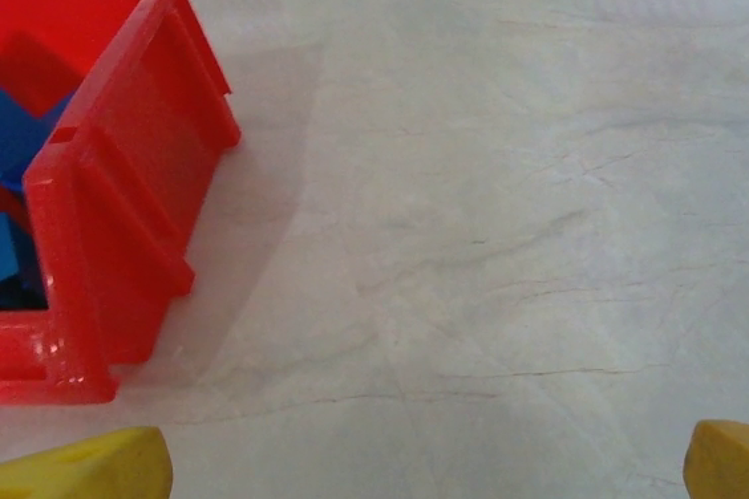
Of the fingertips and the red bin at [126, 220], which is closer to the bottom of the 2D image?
the fingertips
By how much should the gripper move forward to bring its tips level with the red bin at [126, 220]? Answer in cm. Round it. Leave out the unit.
8
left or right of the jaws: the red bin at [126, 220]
left
